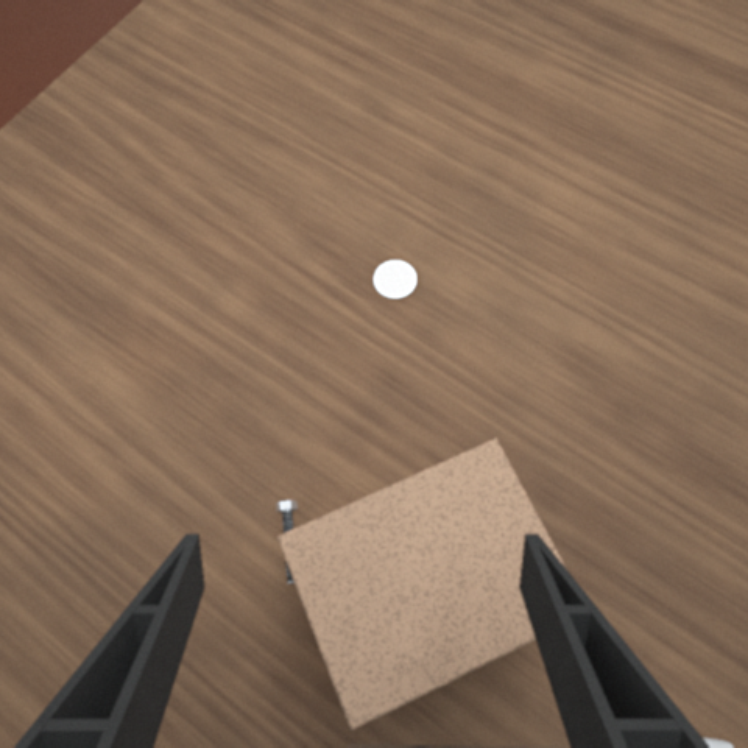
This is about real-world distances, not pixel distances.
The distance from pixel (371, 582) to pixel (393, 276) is 0.201 m.
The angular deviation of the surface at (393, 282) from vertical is 90°.
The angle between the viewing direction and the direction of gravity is 21°.
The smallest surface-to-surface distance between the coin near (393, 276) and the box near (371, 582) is 0.116 m.
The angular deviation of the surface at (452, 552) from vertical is 90°.
